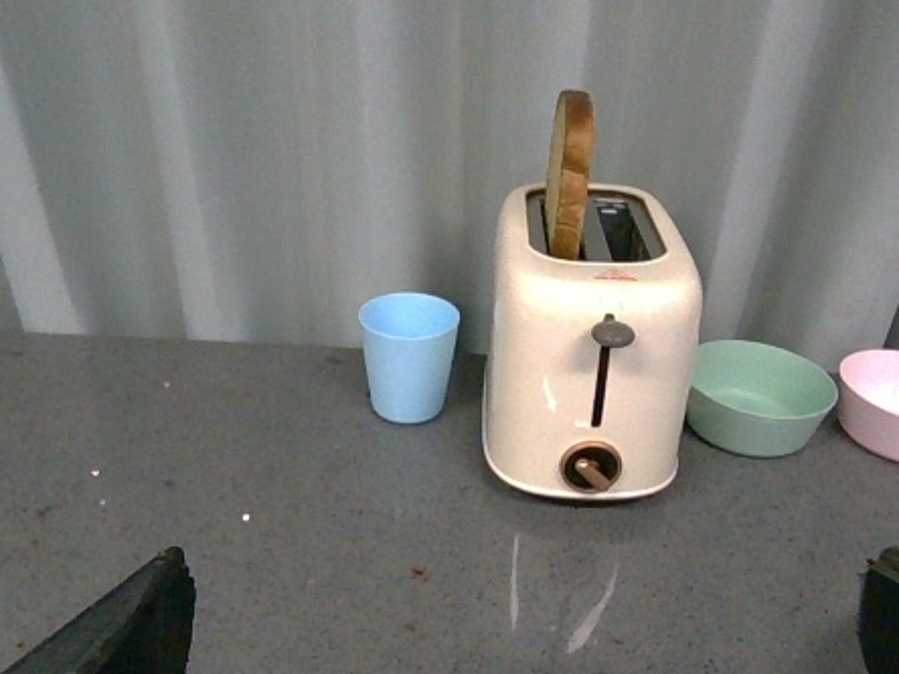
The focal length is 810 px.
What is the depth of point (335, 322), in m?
0.761
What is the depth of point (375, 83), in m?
0.614
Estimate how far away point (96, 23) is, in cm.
62.8
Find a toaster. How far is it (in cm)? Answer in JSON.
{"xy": [594, 345], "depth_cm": 48.6}
